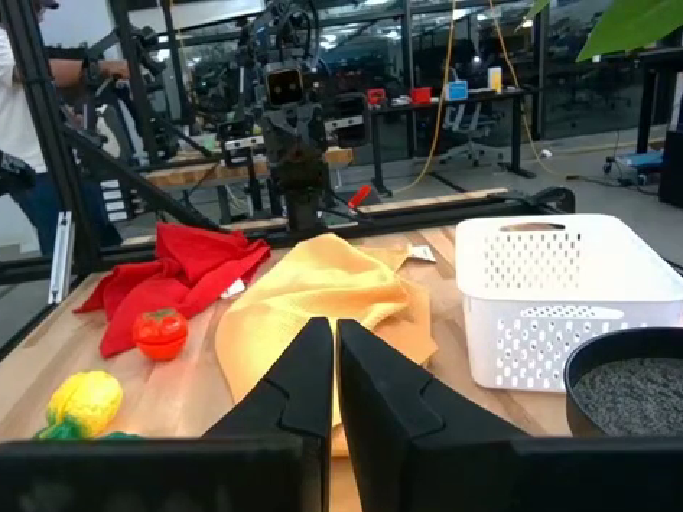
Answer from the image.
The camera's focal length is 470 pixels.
Measured sideways from the fingers, the position of the round red plastic tomato is 5.7 inches to the left.
Measured against the claw, the black pot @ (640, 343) lies right.
The vertical component of the black pot's offset from the gripper axis, in the wrist image, is 3.0 inches down.
From the viewpoint of this photo, the round red plastic tomato is 18.3 inches away.
